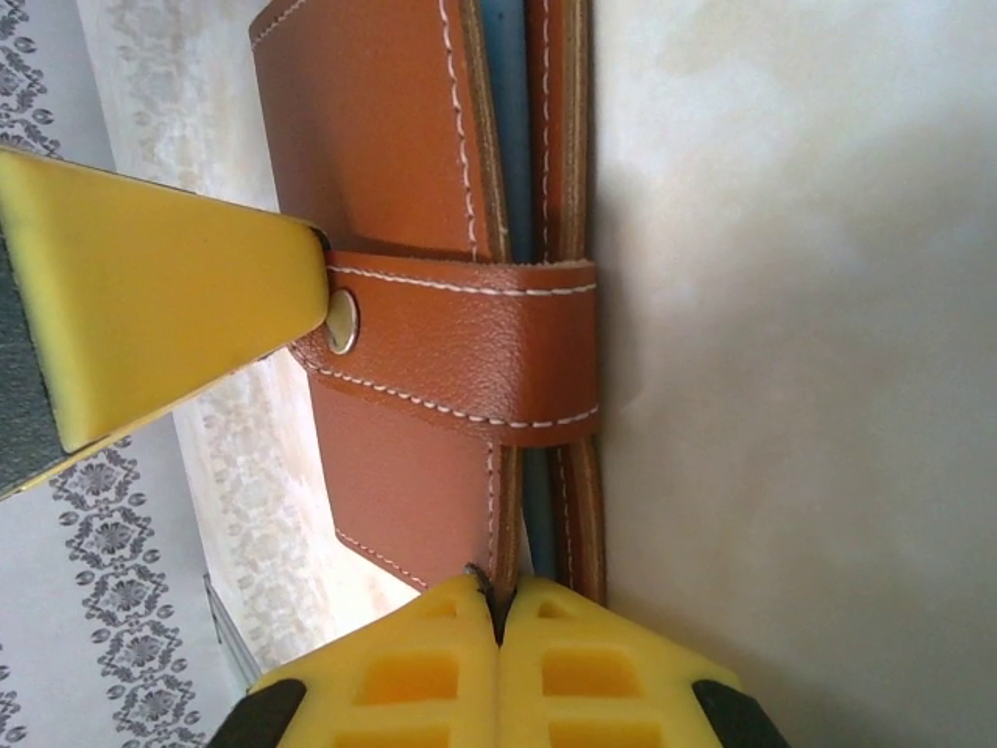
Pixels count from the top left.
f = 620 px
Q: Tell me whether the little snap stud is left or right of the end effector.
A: Looks like left.
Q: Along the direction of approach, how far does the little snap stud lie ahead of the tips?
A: Close to 20 mm.
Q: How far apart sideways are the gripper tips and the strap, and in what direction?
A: That's 4 mm left.
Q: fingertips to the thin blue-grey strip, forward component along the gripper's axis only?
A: It's 8 mm.
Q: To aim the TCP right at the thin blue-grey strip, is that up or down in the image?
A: Up, in the camera frame.
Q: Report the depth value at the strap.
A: Roughly 75 mm from the viewpoint.
